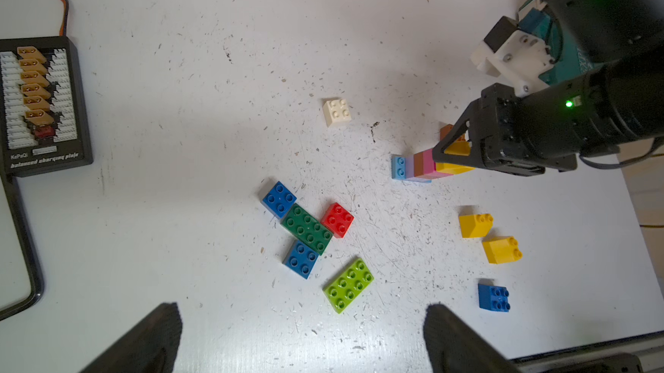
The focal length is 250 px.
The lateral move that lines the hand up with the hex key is 29.7 centimeters to the left.
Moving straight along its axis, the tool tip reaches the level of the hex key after 16.2 centimeters.
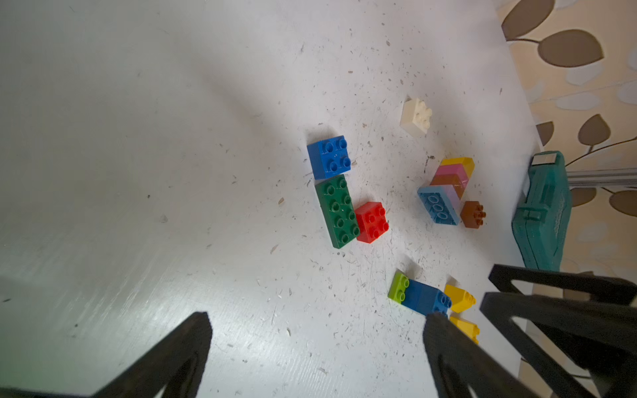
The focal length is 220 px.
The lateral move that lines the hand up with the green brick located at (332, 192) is 1.5 centimeters to the right.
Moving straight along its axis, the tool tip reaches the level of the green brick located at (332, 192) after 12.8 centimeters.
